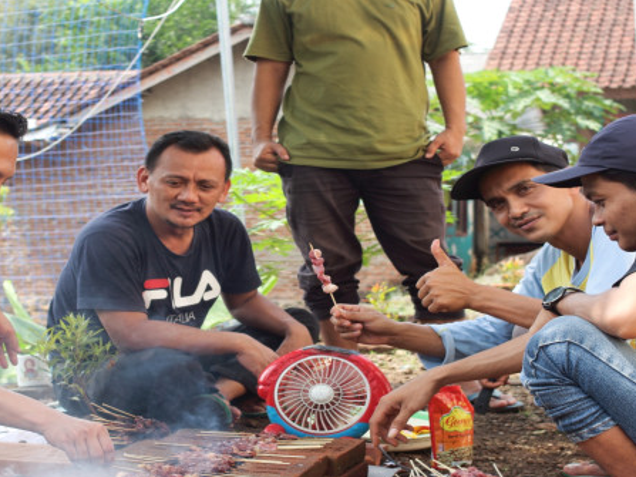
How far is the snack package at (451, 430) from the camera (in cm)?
416.4
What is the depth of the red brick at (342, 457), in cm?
392.0
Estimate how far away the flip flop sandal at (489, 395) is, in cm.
559.0
